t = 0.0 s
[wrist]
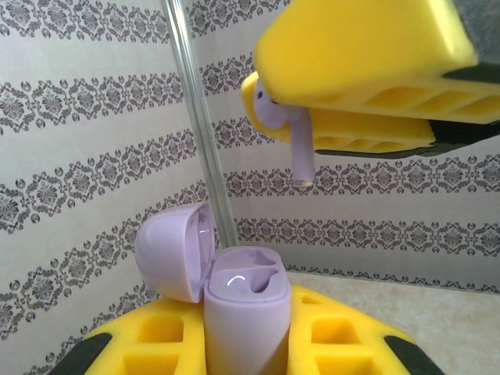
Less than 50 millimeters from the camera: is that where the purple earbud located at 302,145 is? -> No.
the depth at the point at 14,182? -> Roughly 442 millimeters.
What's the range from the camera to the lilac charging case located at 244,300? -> Roughly 63 millimeters.
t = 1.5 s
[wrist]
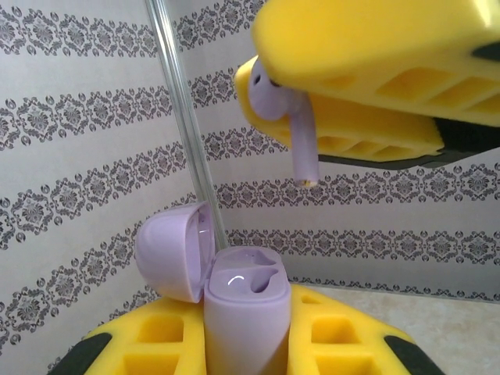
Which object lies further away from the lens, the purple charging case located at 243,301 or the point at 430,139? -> The point at 430,139.
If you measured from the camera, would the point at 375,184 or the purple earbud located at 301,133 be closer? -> The purple earbud located at 301,133.
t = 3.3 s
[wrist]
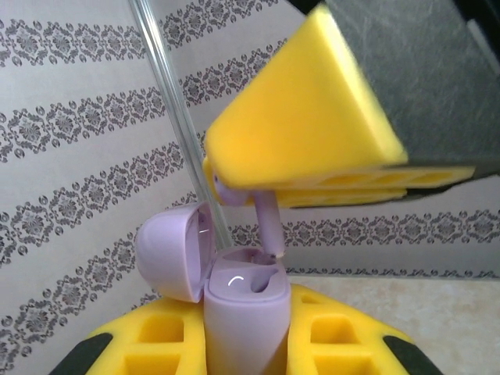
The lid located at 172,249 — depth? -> Roughly 72 millimeters.
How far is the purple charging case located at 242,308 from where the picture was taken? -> Roughly 66 millimeters.
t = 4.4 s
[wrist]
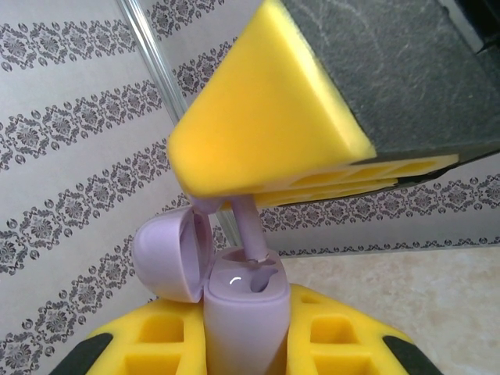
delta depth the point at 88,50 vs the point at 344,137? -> Roughly 544 millimeters.
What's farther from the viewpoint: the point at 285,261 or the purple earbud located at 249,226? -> The point at 285,261.
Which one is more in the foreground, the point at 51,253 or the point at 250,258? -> The point at 250,258.
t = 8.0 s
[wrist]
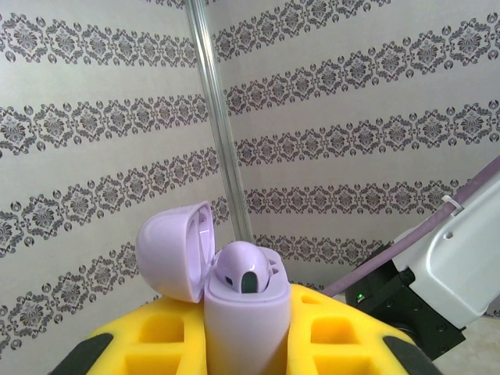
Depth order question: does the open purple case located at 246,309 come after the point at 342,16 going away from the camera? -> No.
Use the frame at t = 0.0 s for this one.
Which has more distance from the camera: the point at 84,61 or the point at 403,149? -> The point at 84,61.
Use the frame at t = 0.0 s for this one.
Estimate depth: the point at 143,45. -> Roughly 652 millimeters.
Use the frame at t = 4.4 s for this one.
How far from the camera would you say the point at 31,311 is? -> Roughly 446 millimeters.
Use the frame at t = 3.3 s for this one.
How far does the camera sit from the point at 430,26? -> Roughly 61 millimeters.
